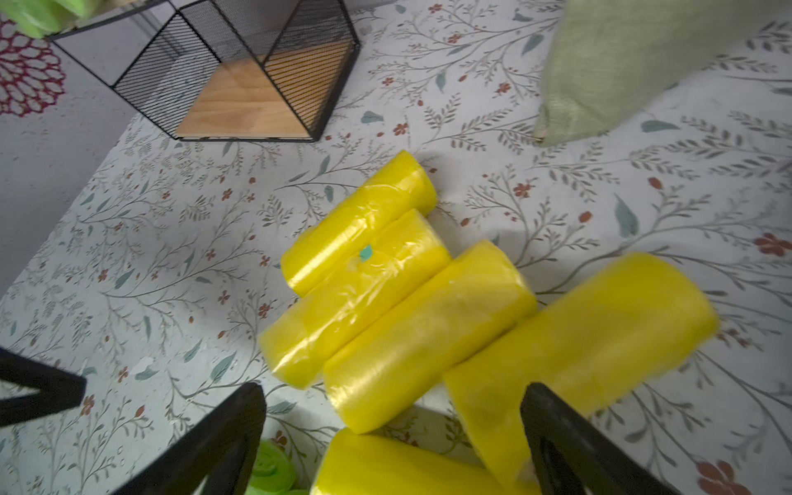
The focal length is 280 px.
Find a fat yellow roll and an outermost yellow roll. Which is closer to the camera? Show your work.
Fat yellow roll: pixel (369, 465), depth ≈ 14.9 cm
Outermost yellow roll: pixel (400, 189), depth ≈ 21.5 cm
Compare the depths: 14.9 < 21.5
Closer: fat yellow roll
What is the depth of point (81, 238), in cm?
44.4
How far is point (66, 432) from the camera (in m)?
0.287
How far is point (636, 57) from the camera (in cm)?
17.2
